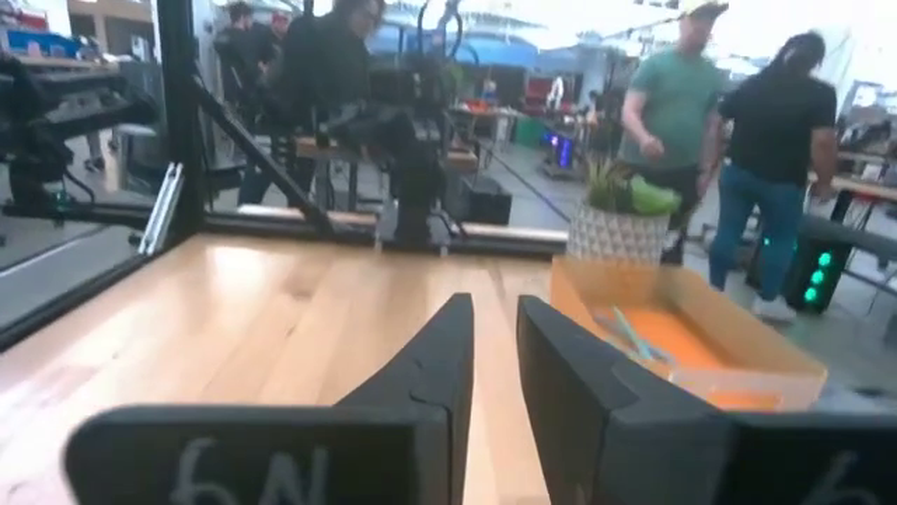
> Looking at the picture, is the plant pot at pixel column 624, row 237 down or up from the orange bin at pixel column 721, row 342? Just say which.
Up.
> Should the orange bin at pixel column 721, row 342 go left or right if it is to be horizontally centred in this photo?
Left.
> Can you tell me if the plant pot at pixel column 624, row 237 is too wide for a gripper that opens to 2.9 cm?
Yes.
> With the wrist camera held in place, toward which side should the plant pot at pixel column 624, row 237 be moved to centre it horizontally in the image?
Left.
